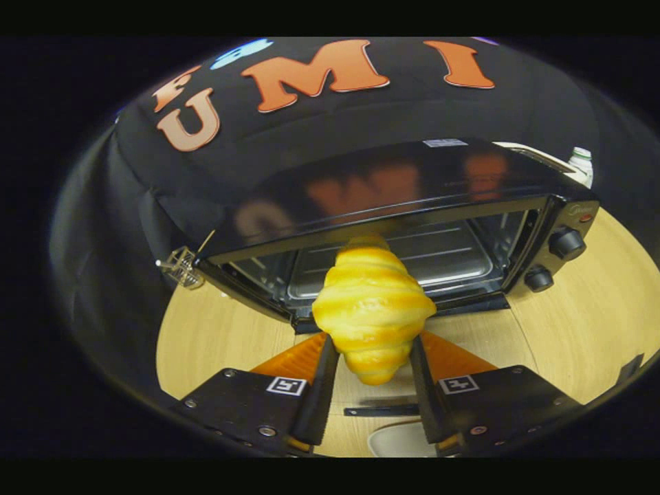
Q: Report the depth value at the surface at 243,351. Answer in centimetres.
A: Around 33.0cm.
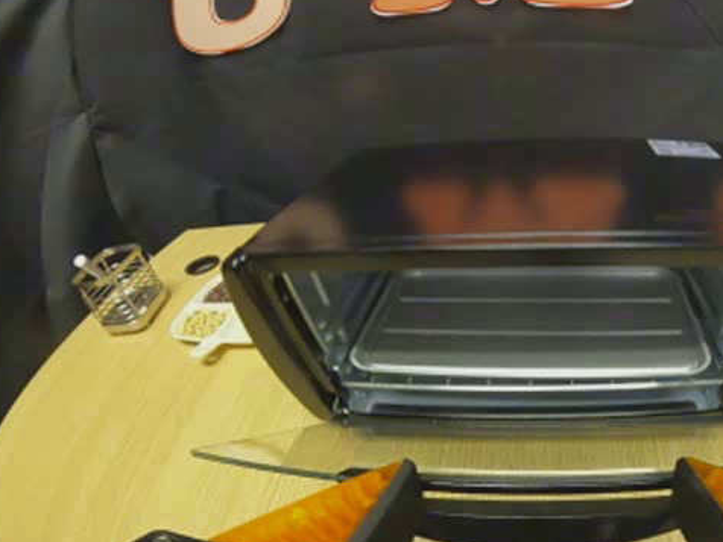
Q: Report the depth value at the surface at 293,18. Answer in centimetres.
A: Around 78.5cm.
